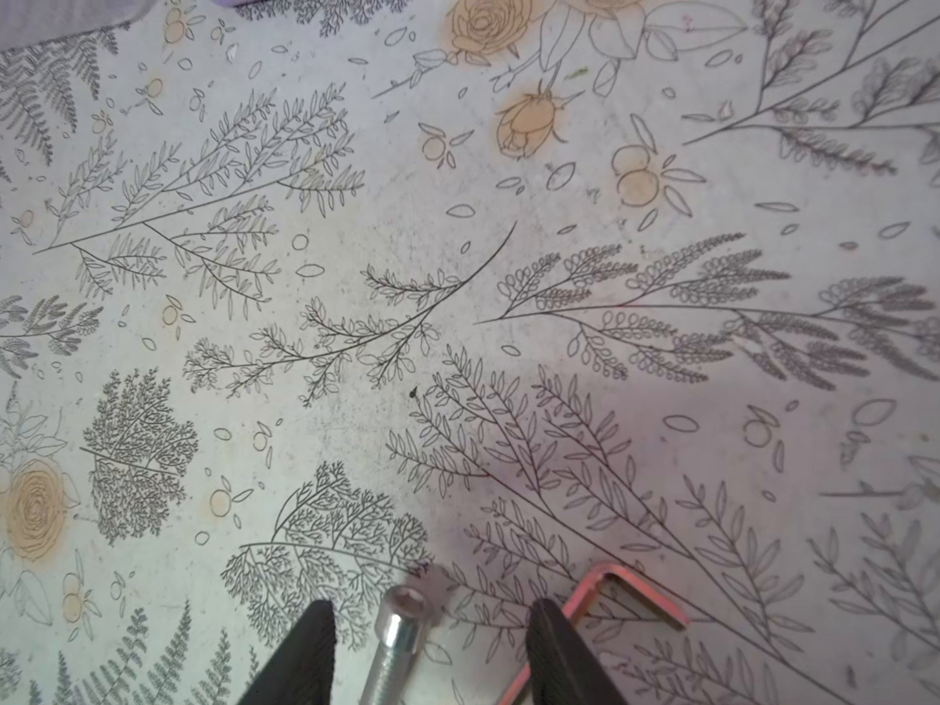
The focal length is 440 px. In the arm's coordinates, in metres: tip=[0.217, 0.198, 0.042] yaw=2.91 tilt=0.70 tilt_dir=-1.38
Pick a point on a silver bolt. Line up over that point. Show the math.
Silver bolt: pixel (406, 608)
Where the gripper would land: (465, 585)
Offset right in the image ≈ -0.014 m
Offset up in the image ≈ -0.003 m
Image right, in the arm's axes = (cos(yaw), sin(yaw)) = (cos(2.91), sin(2.91)) = (-0.973, 0.230)
Image up, in the arm's axes = (-sin(yaw), cos(yaw)) = (-0.230, -0.973)
Move = offset right × image right + offset up × image up = -0.014 × (-0.973, 0.230) + (-0.003) × (-0.230, -0.973) = (0.014, 0.000) m
Goal = tip + move = (0.217, 0.198) + (0.014, 0.000) = (0.231, 0.198) m
Length of the move = √(0.014² + 0.000²) = 0.014 m
Lined up already (within 0.02 m)? 0.014 < 0.02, so yes
